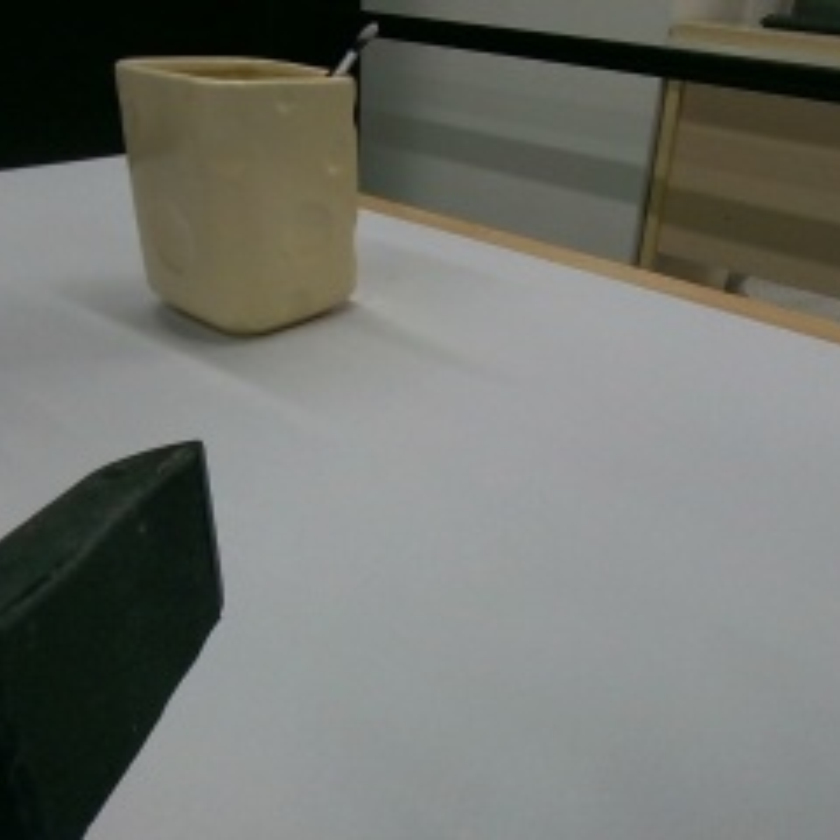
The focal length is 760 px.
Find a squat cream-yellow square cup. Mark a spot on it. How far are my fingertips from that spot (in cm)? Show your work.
Where the fingertips would meet: at (569, 463), depth ≈ 11.2 cm
Squat cream-yellow square cup: at (239, 131), depth ≈ 30.0 cm
Ahead = object depth − fingertip depth = 30.0 − 11.2 = 18.8 cm
Right of the fingertips ≈ -11.6 cm
Down from the fingertips ≈ -12.1 cm
Total distance = √(ahead² + right² + down²) = √(18.8² + (-11.6)² + (-12.1)²) = 25.2 cm
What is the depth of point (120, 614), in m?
0.071
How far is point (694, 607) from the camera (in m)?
0.218
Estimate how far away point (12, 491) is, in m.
0.237
